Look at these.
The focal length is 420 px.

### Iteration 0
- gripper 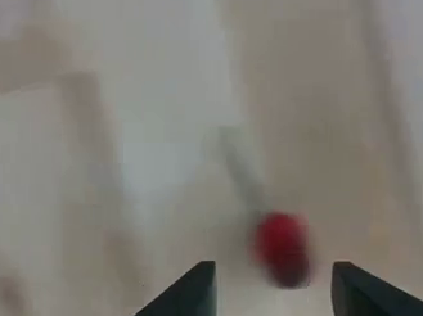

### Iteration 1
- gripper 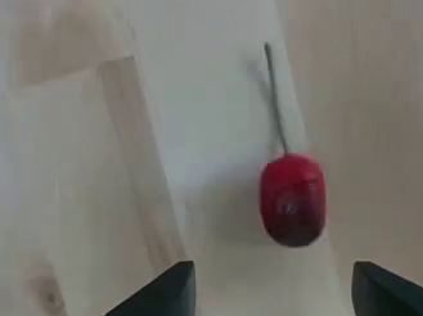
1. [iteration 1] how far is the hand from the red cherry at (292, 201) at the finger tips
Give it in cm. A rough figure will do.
approx 2 cm
